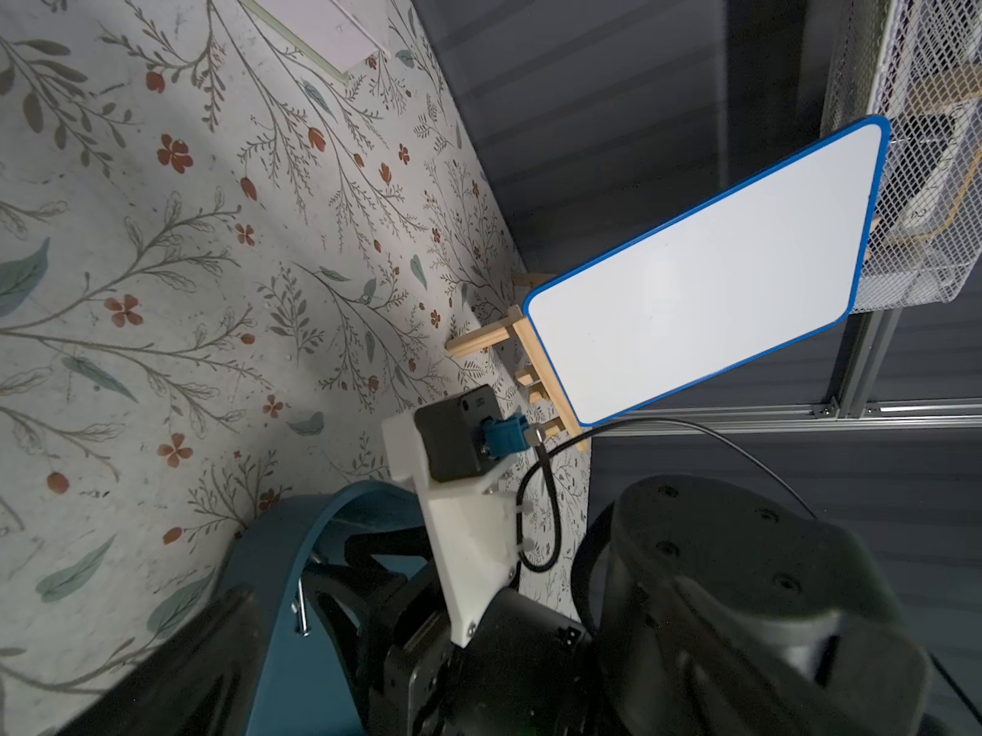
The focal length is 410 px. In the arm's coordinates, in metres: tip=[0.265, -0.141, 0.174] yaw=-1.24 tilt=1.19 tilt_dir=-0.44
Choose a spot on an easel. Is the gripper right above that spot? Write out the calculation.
Easel: at (536, 376)
Where the gripper would land: (125, 550)
Gap right in the image ≈ 0.320 m
Gap up in the image ≈ 0.129 m
Image right, in the arm's axes = (cos(yaw), sin(yaw)) = (cos(-1.24), sin(-1.24)) = (0.325, -0.946)
Image up, in the arm's axes = (-sin(yaw), cos(yaw)) = (0.946, 0.325)
Move = gap right × image right + gap up × image up = 0.320 × (0.325, -0.946) + 0.129 × (0.946, 0.325) = (0.226, -0.261) m
New position = tip + move = (0.265, -0.141) + (0.226, -0.261) = (0.491, -0.402) m
Length of the move = √(0.226² + (-0.261)²) = 0.345 m
Lined up (within 0.02 m)? 0.345 ≥ 0.02, so no
